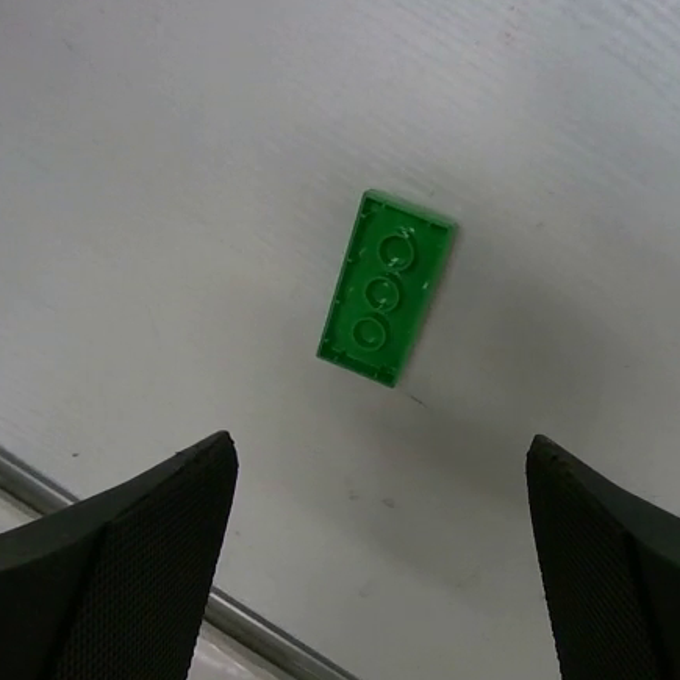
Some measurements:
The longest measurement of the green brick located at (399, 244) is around 7cm.
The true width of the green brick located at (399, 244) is 3cm.
